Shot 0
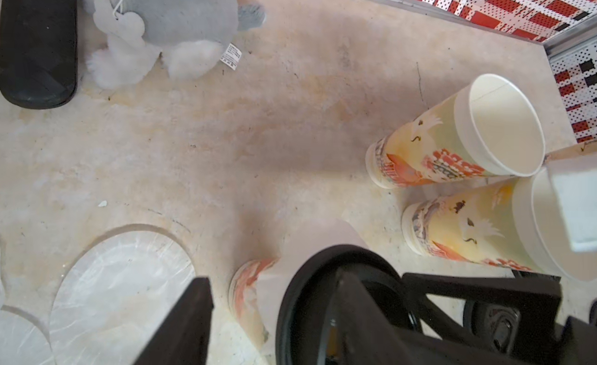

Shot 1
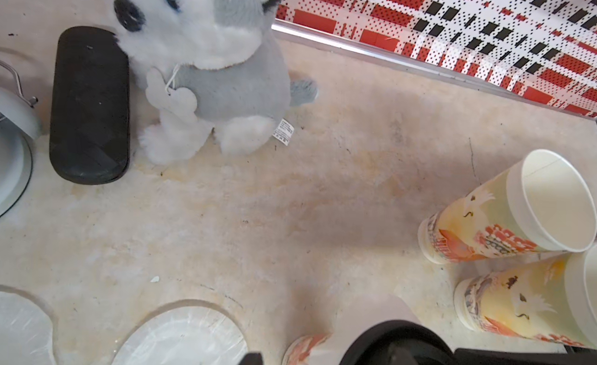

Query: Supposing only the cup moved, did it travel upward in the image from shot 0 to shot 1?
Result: No
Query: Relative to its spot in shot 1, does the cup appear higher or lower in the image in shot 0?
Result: Higher
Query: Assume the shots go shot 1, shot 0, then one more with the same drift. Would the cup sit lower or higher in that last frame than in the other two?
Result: Higher
